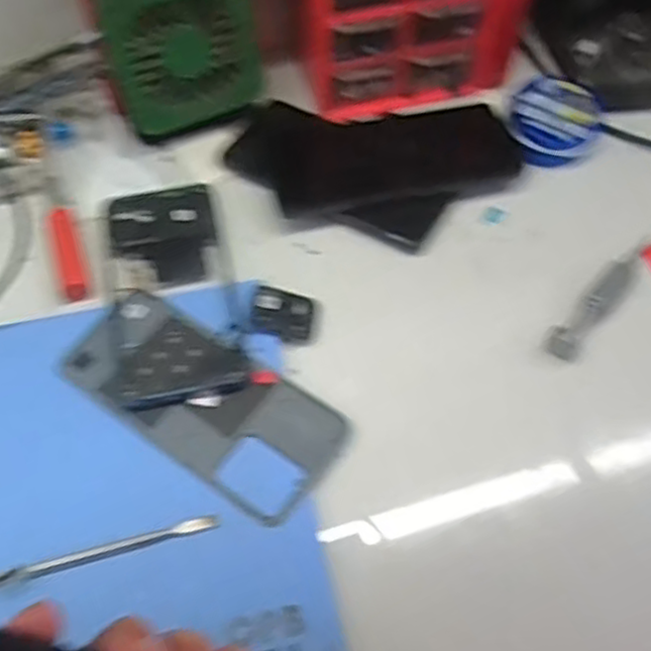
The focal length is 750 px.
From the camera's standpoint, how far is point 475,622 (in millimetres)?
748

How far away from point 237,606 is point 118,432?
0.367ft

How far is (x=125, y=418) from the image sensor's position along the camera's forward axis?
40.3 cm

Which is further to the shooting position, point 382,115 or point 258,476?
point 382,115

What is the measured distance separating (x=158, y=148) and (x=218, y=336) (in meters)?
0.175

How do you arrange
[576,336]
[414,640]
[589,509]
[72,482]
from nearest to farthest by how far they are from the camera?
[72,482] → [576,336] → [589,509] → [414,640]

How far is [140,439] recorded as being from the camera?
0.396 meters

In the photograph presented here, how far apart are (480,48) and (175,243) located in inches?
10.17

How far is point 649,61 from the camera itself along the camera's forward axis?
562 mm

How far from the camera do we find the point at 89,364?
0.424m

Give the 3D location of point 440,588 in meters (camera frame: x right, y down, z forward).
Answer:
(0.113, 0.261, 0.756)

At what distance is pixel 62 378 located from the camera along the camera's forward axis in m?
0.419

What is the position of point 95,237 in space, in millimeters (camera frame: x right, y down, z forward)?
(-149, -57, 475)

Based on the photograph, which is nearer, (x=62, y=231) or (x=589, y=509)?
(x=62, y=231)

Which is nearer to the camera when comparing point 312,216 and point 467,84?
point 312,216

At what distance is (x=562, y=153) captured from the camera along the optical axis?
0.513 m

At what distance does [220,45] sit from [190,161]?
81 millimetres

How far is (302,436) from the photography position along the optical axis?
0.402 m

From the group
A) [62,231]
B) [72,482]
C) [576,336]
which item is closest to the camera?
[72,482]

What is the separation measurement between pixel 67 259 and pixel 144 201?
6.7cm

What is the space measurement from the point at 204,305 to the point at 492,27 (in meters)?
0.279

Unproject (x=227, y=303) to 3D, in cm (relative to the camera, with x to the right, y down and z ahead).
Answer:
(-5.9, -1.3, 44.4)

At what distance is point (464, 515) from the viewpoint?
2.434 feet
